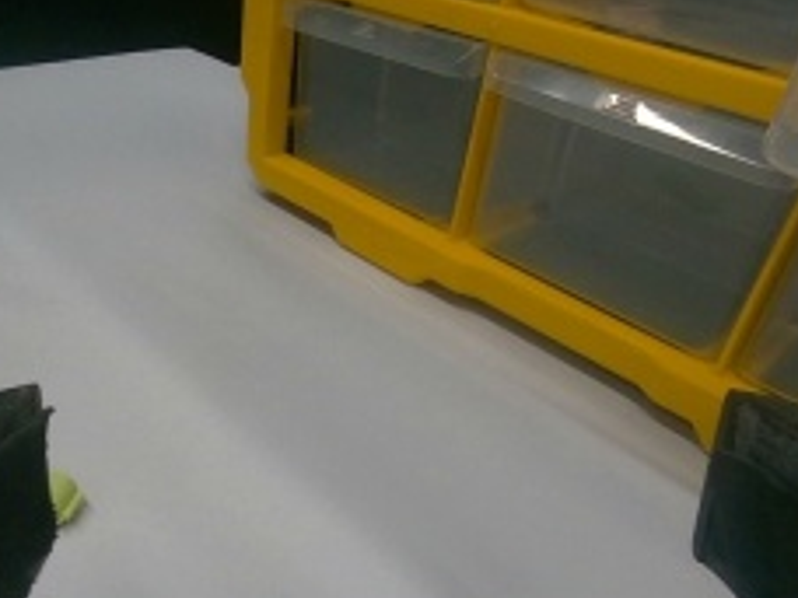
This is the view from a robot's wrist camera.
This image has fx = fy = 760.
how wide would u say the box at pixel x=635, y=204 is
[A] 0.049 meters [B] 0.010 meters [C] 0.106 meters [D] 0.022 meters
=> C
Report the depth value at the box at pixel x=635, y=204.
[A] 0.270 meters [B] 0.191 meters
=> A
